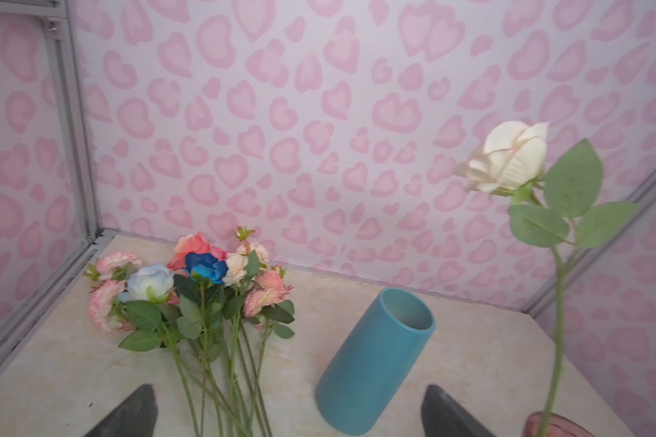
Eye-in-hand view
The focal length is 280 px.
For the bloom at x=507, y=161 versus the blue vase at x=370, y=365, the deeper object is the blue vase.
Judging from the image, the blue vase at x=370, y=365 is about 8.6 inches long.
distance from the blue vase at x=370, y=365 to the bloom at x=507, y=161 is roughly 9.9 inches
